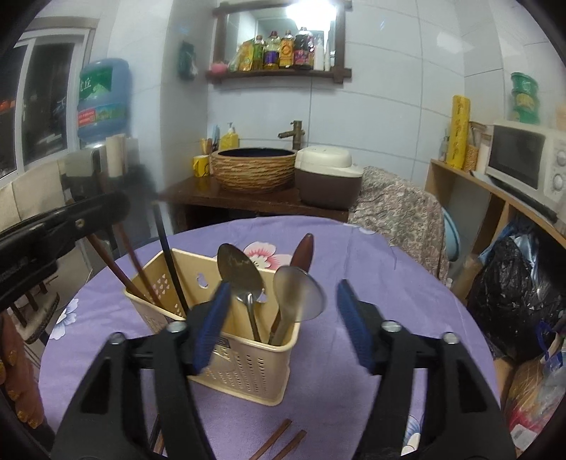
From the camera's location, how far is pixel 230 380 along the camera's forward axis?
16.7 cm

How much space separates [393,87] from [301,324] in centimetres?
113.6

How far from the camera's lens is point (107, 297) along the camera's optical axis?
0.943 ft

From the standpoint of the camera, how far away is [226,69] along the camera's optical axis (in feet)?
2.852

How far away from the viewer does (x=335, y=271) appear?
0.399m

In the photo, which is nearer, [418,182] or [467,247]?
[467,247]

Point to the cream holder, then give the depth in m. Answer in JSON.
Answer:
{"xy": [244, 364], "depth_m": 0.134}

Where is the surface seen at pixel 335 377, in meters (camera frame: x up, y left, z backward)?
(-0.183, -0.064, -0.218)

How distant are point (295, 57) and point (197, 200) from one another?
2.553 feet

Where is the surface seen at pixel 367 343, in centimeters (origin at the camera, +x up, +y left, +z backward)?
(-4.4, -3.2, -7.1)

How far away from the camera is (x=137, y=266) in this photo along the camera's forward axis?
0.492ft

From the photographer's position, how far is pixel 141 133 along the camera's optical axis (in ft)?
2.522

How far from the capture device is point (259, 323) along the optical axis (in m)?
0.196

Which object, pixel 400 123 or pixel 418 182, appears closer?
pixel 400 123

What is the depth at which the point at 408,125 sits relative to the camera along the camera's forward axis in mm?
899

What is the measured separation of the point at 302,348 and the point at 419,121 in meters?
1.163

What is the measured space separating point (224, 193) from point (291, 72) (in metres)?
0.657

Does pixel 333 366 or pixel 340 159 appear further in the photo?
pixel 340 159

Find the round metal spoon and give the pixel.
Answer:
[297, 299]
